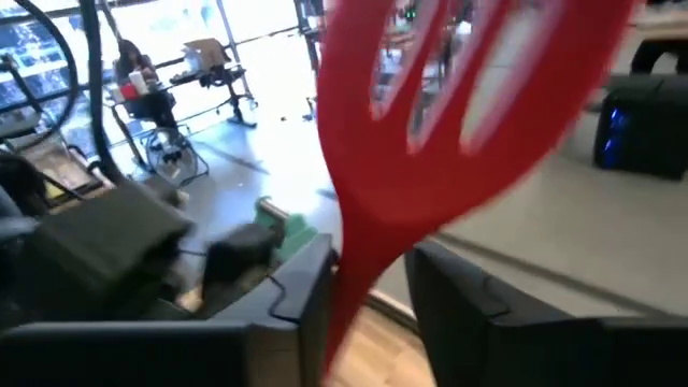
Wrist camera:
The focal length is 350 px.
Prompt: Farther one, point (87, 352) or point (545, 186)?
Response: point (545, 186)

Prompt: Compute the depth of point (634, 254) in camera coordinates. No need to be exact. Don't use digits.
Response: one hundred seventy-two centimetres

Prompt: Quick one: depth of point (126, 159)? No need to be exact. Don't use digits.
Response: three hundred sixty-one centimetres

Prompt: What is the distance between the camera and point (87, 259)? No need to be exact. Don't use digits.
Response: thirteen centimetres

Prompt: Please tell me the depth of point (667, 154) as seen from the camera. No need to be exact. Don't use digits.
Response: two hundred twelve centimetres

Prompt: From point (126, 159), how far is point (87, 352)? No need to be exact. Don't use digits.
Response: four hundred twenty-three centimetres

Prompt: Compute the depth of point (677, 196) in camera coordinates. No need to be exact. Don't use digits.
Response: two hundred three centimetres

